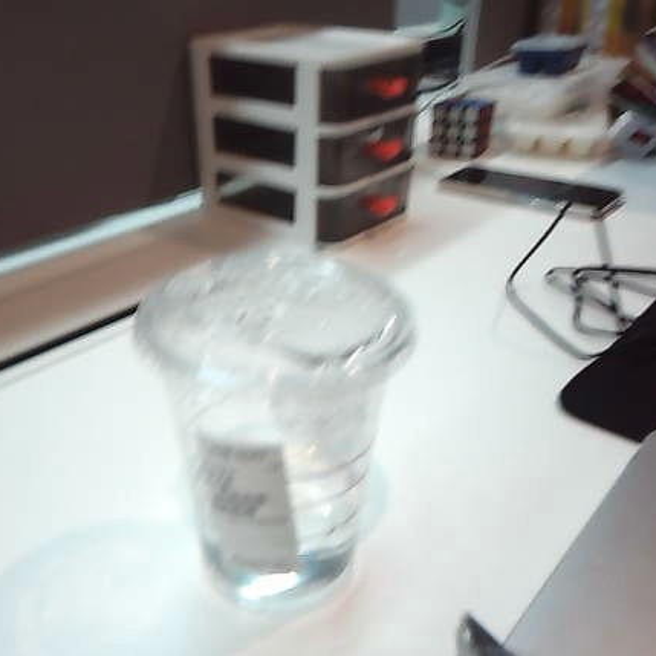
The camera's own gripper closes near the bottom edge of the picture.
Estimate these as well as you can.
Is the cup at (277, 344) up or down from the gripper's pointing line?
Go down.

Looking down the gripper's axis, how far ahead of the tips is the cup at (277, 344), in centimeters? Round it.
I'd say 13 cm.

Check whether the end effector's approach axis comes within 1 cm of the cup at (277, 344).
No

